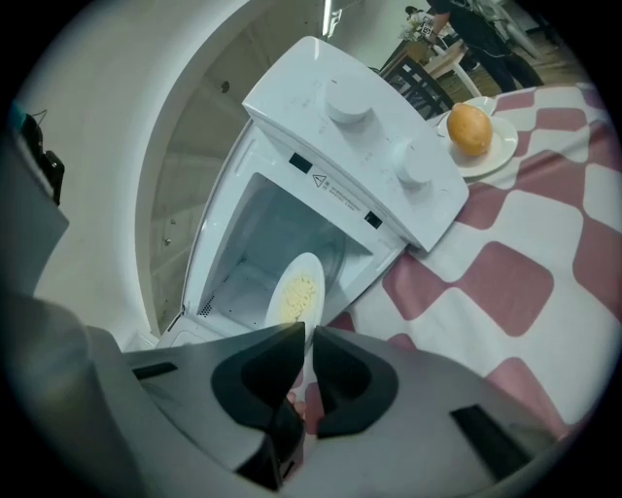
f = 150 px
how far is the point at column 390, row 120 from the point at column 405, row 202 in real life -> 7.0 cm
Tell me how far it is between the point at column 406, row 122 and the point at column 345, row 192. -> 8.4 cm
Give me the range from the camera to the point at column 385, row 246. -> 16.1 cm
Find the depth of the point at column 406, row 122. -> 8.6 cm
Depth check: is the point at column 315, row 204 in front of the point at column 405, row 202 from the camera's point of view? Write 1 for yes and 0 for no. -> 0
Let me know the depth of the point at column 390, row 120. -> 8.6 cm
